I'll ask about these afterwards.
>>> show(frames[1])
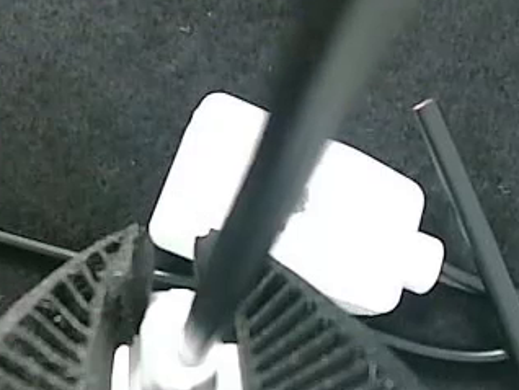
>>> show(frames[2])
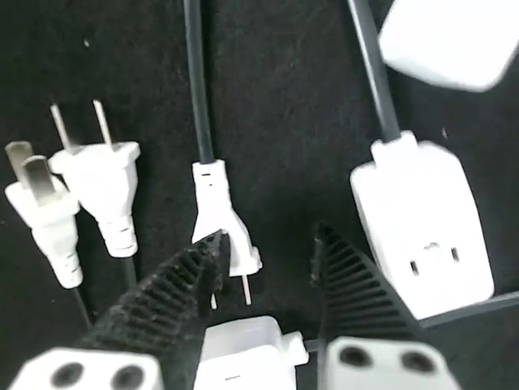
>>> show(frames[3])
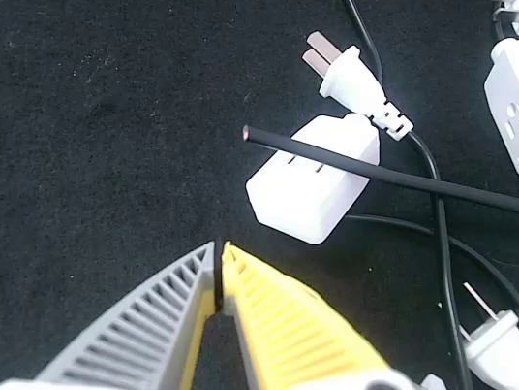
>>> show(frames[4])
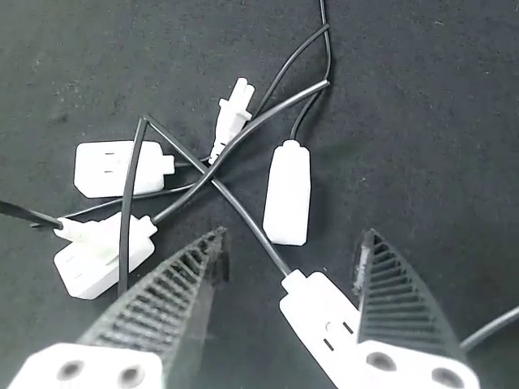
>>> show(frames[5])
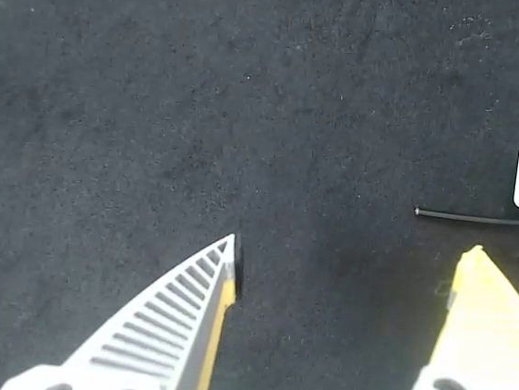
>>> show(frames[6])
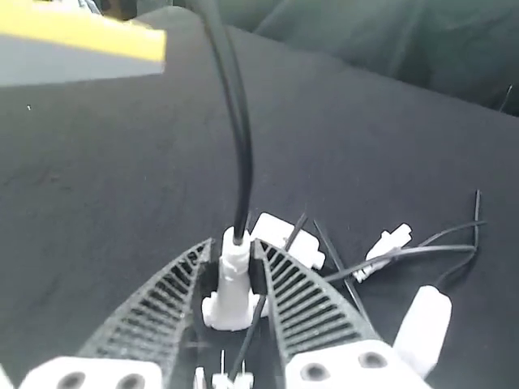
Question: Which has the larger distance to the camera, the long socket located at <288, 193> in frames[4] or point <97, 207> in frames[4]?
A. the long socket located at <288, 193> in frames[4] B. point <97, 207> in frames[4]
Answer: B. point <97, 207> in frames[4]

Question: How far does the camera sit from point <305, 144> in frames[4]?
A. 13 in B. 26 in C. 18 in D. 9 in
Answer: D. 9 in

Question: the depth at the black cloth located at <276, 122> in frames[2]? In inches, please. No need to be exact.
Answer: 4 in

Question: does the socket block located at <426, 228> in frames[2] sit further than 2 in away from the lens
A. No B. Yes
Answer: B. Yes

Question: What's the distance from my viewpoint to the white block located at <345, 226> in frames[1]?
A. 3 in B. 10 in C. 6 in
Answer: C. 6 in

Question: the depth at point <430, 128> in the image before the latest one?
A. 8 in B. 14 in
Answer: A. 8 in

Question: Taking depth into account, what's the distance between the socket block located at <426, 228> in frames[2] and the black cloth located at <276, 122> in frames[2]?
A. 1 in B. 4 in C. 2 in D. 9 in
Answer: C. 2 in

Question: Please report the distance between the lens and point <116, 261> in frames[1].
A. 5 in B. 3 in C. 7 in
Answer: A. 5 in

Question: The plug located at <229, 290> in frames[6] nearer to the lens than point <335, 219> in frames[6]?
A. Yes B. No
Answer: A. Yes

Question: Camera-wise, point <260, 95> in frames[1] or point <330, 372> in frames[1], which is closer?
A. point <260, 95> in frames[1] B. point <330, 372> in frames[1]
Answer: B. point <330, 372> in frames[1]

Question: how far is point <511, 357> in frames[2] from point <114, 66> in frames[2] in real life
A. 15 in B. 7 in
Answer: B. 7 in

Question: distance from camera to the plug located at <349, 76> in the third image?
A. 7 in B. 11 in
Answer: A. 7 in

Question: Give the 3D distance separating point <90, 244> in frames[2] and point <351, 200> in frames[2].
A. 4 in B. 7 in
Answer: A. 4 in

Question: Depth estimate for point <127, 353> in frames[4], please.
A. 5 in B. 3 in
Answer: B. 3 in

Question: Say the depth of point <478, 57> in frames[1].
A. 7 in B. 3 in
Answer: A. 7 in

